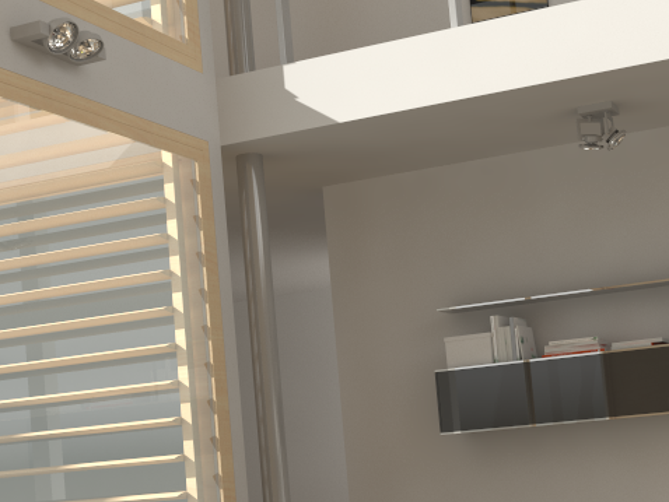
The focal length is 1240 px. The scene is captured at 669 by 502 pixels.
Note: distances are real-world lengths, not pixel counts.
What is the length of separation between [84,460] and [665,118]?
9.89 ft

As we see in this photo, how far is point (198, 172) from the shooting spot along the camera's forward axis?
5362 millimetres

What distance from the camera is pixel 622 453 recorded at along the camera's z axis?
5.72 meters

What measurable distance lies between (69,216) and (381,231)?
221 centimetres

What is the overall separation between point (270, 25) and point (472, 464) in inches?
102

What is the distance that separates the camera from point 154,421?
15.7 feet

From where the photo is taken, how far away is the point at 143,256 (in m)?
4.90

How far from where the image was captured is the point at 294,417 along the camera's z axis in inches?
423

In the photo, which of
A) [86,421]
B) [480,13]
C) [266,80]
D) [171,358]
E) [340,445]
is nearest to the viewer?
[86,421]

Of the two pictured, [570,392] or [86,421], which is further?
[570,392]

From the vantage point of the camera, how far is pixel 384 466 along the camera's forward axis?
6.25 meters

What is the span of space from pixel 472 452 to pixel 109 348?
2169 mm

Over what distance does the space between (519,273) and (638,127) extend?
0.90m

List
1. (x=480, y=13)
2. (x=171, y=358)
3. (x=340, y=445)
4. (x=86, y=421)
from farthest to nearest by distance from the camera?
(x=340, y=445) → (x=480, y=13) → (x=171, y=358) → (x=86, y=421)

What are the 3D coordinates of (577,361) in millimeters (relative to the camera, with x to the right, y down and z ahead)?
(1104, 501, 5564)

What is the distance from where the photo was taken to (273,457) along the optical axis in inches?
217

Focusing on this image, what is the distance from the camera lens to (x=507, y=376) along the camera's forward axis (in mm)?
5699

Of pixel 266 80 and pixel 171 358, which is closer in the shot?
pixel 171 358

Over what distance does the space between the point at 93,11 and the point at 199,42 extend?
0.76 metres

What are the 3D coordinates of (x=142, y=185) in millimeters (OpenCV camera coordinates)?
(-747, -253, 4969)

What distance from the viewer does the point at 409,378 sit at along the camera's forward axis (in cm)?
624

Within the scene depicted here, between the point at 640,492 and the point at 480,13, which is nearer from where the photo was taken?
the point at 640,492

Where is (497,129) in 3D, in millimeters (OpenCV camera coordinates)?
(738, -550, 5624)
